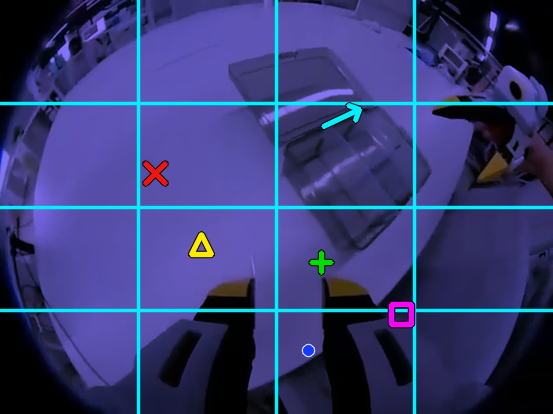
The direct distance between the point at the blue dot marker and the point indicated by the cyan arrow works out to 29.5 centimeters.
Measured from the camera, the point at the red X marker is 19.0 centimeters away.
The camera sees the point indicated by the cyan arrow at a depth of 20.5 centimeters.
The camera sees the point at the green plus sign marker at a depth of 18.1 centimeters.
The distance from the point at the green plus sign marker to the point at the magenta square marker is 13.4 centimeters.
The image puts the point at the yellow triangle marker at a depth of 17.3 centimeters.
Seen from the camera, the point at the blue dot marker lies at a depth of 14.7 centimeters.
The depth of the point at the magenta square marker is 16.1 centimeters.
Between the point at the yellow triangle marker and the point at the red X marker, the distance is 11.3 centimeters.
